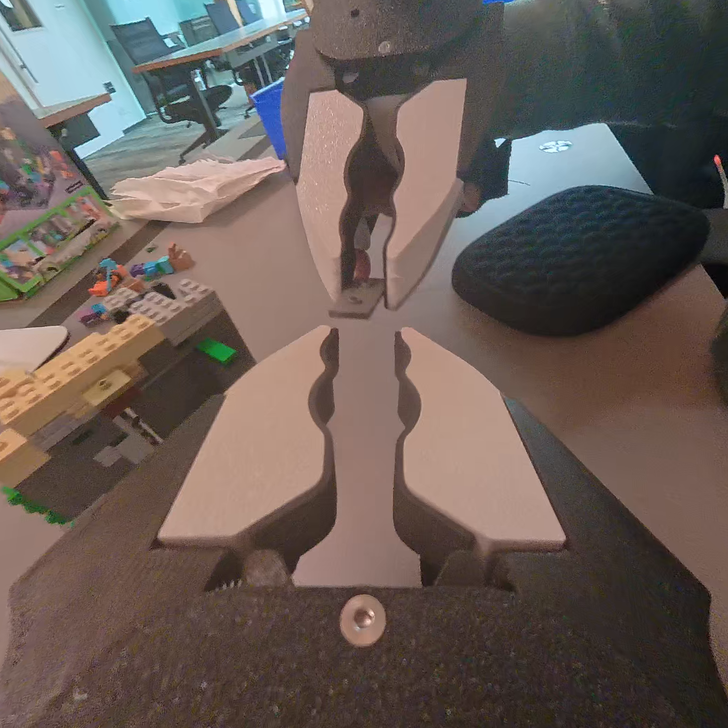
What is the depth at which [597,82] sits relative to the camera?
0.234 meters

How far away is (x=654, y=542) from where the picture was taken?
0.209 ft

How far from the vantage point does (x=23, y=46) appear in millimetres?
3873

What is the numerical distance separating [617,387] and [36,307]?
0.561 meters

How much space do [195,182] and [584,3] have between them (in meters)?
0.454

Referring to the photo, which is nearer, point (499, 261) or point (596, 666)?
point (596, 666)

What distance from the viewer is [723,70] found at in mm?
230

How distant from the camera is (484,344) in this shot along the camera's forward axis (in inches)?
9.97

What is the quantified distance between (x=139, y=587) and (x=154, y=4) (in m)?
6.614

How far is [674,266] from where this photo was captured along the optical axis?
0.251 meters

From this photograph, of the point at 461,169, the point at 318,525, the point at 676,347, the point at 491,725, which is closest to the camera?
the point at 491,725

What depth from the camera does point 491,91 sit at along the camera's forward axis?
0.143 metres

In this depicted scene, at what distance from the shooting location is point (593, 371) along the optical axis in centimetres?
22.1

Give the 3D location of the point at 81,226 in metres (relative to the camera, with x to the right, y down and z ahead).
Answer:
(-0.380, -0.185, 0.515)

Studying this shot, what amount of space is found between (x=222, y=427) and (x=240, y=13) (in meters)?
5.999

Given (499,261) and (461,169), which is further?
(499,261)

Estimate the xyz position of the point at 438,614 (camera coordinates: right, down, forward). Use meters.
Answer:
(0.010, 0.033, 0.050)

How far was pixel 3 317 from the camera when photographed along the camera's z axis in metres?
0.432

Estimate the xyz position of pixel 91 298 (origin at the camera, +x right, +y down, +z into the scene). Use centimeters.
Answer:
(-29.9, -7.2, 42.1)

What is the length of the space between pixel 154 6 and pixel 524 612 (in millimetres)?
6628

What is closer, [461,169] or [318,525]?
[318,525]

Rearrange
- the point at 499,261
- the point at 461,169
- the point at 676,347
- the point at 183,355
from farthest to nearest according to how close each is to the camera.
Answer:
the point at 499,261 > the point at 676,347 > the point at 183,355 > the point at 461,169
